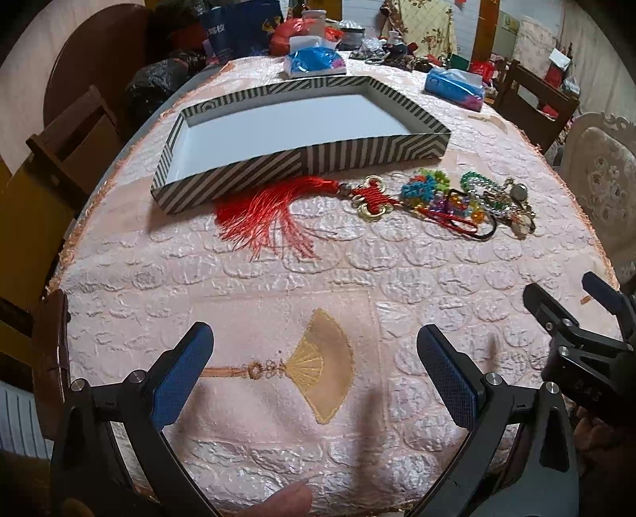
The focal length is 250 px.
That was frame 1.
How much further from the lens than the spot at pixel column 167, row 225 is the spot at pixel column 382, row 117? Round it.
4 inches

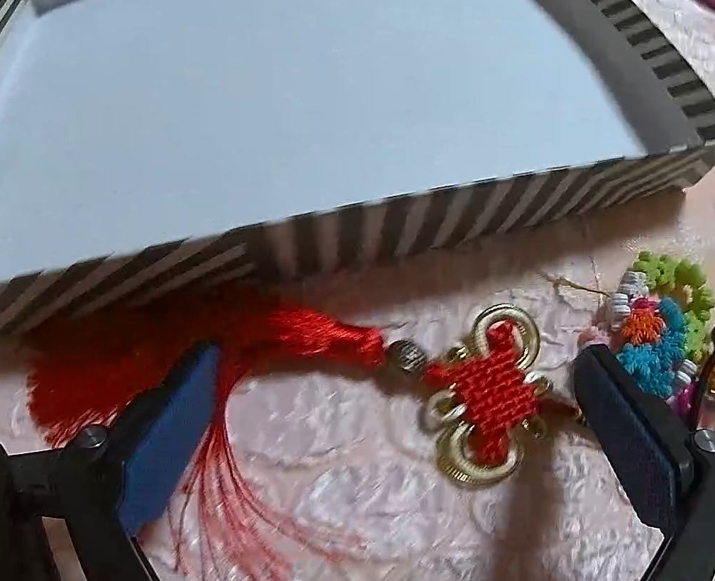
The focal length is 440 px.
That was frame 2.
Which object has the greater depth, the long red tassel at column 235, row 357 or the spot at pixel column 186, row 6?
The spot at pixel column 186, row 6

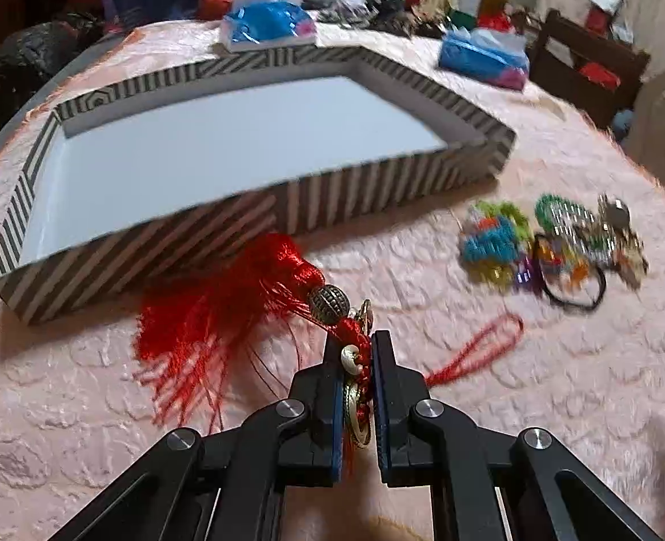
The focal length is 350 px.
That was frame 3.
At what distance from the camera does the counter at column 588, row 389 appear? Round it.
5 inches

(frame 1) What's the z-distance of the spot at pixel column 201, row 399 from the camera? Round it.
5 inches

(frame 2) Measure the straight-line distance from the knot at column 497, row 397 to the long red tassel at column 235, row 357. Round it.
3 inches

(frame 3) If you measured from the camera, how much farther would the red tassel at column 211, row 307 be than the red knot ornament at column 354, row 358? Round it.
2 inches

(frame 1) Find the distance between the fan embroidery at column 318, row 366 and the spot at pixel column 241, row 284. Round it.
3 inches

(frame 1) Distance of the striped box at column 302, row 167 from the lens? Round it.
9 inches

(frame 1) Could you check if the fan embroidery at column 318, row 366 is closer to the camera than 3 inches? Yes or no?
No

